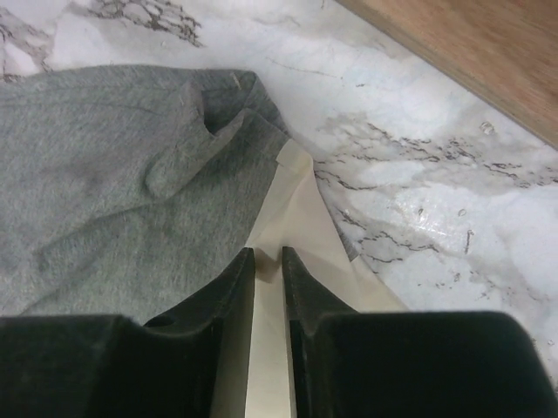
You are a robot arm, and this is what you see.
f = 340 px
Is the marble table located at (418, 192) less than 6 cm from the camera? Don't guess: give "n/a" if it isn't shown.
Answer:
no
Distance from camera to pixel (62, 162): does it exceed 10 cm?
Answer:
yes
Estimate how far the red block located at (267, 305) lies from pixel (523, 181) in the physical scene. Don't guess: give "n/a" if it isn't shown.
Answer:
n/a
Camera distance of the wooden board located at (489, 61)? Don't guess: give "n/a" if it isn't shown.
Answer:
approx. 13.9 cm
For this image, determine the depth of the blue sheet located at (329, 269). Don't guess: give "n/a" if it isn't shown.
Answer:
n/a
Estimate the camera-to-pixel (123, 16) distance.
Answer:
approx. 17.1 cm
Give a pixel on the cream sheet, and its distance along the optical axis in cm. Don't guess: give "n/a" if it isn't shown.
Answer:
(301, 218), 15.9 cm
